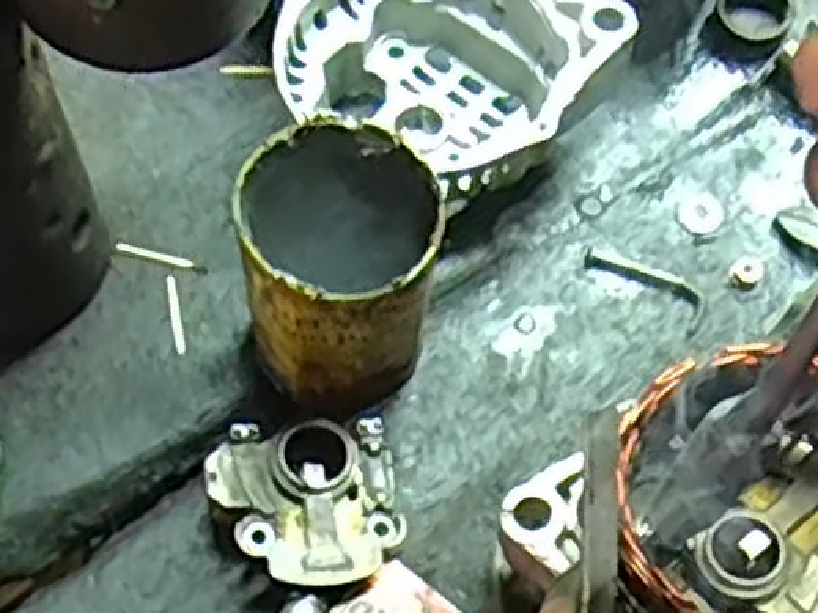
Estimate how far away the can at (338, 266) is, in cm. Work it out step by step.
Edge pixels: (336, 116), (336, 414)
Real size ≈ 11.8 cm
Apparent size = 414 - 116 = 298 px
Focal length ≈ 1130 px
Distance = focal length × real size / apparent size = 1130 × 11.8 / 298 = 44.7 cm
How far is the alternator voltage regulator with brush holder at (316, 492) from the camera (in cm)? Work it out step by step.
Edge pixels: (205, 494), (395, 494)
Real size ≈ 7.8 cm
Apparent size = 395 - 205 = 190 px
Distance = focal length × real size / apparent size = 1130 × 7.8 / 190 = 46.4 cm
